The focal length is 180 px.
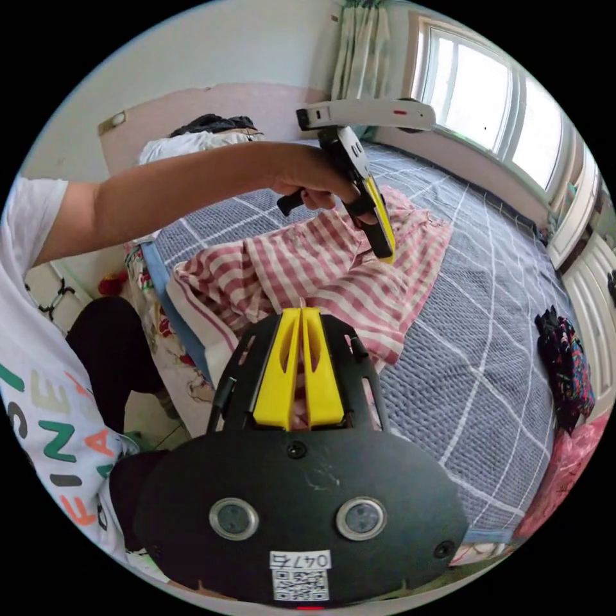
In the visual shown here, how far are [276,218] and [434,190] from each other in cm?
81.8

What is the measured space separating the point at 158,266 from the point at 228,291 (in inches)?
7.95

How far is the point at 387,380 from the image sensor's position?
0.639 feet

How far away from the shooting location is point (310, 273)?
23.9 centimetres

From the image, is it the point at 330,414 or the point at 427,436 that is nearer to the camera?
the point at 330,414

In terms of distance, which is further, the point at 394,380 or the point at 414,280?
the point at 414,280

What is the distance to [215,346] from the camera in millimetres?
172

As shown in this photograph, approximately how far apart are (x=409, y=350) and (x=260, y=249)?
0.828ft

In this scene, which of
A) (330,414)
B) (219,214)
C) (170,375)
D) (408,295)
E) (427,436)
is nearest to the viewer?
(330,414)

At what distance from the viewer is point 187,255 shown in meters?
0.275

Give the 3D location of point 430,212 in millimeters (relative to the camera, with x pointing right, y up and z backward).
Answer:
(410, 333, -476)

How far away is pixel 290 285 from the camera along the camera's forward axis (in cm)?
22.1

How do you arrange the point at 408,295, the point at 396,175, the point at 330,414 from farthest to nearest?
the point at 396,175
the point at 408,295
the point at 330,414

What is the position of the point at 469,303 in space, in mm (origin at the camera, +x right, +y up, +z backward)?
(315, 15, -273)

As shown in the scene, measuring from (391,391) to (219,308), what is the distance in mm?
236

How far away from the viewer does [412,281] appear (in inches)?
11.19

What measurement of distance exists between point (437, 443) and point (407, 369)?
0.109 m

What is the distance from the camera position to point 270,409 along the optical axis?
61mm

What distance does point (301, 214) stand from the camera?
0.372 metres

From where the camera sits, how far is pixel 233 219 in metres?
0.343

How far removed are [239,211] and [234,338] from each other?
32.8 cm

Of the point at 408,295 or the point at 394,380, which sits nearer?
the point at 394,380

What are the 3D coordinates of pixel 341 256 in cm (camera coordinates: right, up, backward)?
(4.8, 8.2, -26.4)
